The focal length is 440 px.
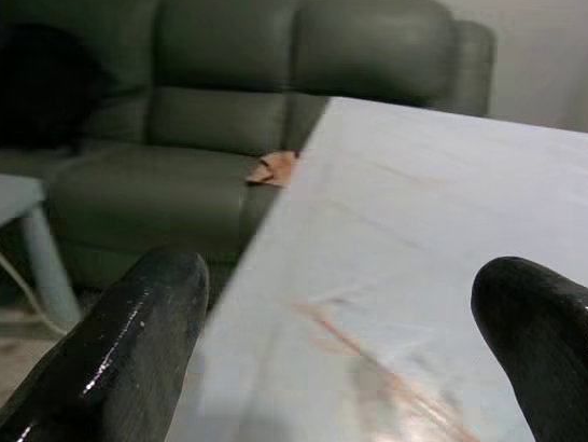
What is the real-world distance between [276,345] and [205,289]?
0.391ft

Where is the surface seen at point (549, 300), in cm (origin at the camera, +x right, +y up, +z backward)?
(4.5, -1.4, -7.4)

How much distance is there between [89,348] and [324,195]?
0.330 meters

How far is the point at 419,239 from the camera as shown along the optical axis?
324mm

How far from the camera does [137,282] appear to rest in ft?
0.257

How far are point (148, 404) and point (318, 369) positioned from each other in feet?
0.454

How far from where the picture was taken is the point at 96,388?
57 mm

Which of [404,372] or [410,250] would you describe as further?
[410,250]

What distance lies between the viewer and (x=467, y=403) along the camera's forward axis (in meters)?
0.186

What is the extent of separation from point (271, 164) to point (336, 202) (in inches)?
32.39

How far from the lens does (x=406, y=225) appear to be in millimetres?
344

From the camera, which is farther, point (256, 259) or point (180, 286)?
point (256, 259)

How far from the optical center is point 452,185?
438 mm

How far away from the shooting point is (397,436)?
0.169 m

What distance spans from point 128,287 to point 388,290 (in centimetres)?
20.5

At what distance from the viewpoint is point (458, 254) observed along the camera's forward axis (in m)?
0.308

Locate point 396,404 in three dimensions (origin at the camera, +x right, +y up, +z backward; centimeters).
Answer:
(4.4, -7.8, -18.3)

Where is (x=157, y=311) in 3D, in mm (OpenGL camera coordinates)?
(-22, -15, -73)

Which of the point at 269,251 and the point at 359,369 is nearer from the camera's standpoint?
the point at 359,369

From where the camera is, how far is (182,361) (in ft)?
0.283

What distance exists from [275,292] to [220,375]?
68 mm

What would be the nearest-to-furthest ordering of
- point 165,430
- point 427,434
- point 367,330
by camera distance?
point 165,430 < point 427,434 < point 367,330

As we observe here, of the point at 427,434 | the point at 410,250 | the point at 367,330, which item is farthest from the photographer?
the point at 410,250
